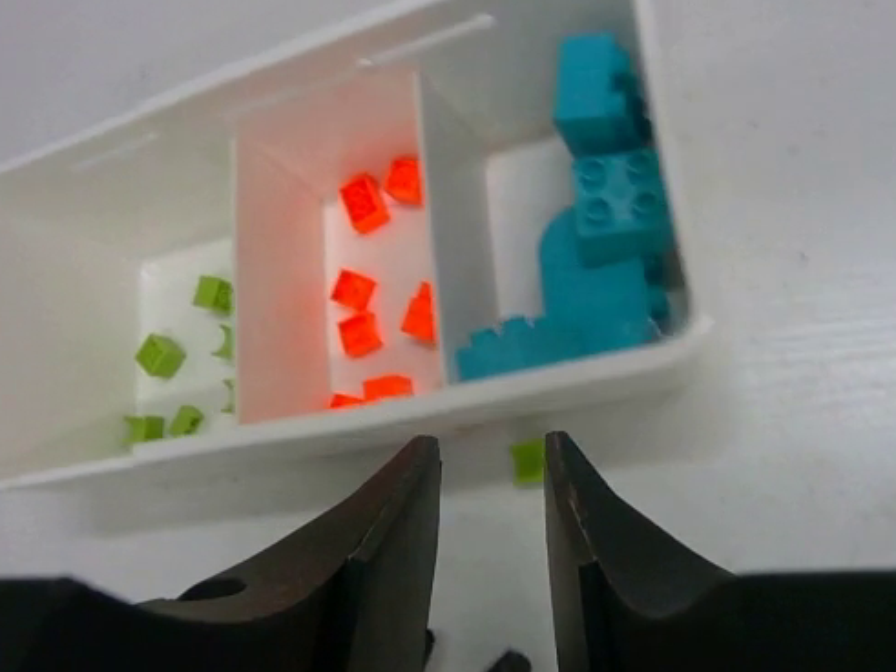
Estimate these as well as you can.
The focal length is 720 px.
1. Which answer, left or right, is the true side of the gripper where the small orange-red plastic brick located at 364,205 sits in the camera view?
Left
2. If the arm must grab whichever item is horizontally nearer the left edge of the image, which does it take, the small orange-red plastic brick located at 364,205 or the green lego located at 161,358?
The green lego
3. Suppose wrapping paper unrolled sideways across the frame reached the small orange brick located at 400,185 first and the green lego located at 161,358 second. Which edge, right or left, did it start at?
Right
